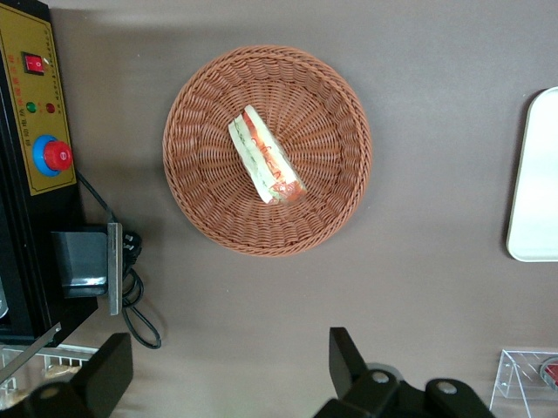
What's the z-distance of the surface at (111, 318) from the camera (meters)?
That's 0.626 m.
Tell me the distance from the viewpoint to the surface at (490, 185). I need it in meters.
0.522 m from the camera.
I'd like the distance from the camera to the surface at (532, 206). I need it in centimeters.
Somewhere near 52.5 cm.
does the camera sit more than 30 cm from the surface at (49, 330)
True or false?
True.
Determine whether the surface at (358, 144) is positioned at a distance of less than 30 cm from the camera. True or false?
False.
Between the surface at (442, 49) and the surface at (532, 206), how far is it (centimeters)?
It's about 28.1 cm.
